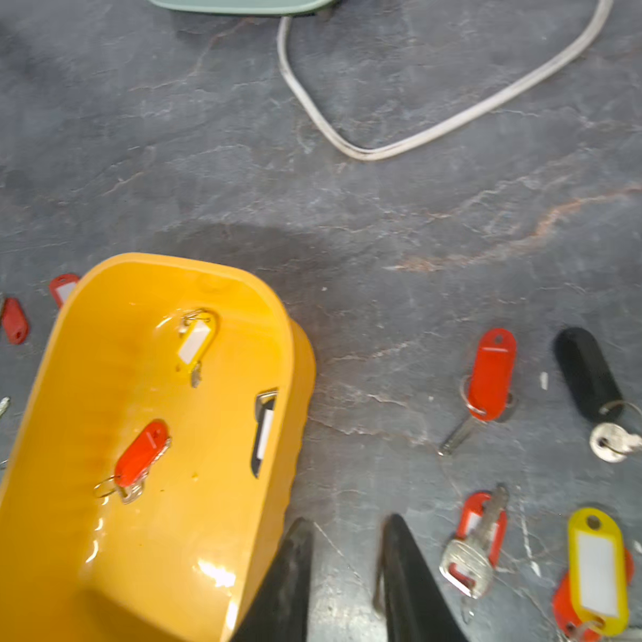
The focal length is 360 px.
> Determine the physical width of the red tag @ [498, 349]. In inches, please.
0.8 inches
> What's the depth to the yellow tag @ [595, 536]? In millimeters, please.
175 millimeters
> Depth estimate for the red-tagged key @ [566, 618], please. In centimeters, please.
17.3 centimeters
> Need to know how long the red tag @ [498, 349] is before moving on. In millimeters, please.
49 millimeters
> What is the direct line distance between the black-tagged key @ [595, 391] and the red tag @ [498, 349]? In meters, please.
0.051 meters
